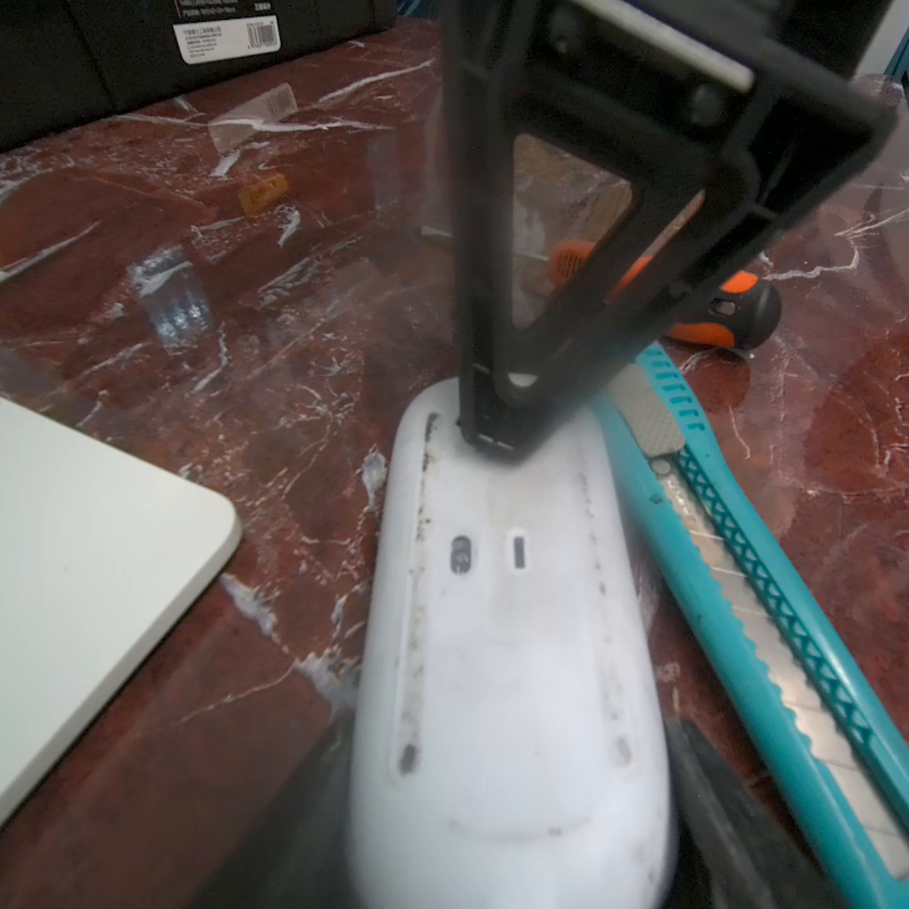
Is the fingertip distance to the teal utility knife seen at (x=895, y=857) shorter than 10 cm?
Answer: yes
You're trying to reach the orange screwdriver. Move left or right?
Answer: right
How far away from the viewer does the orange screwdriver sit, in cm?
Answer: 16.7 cm
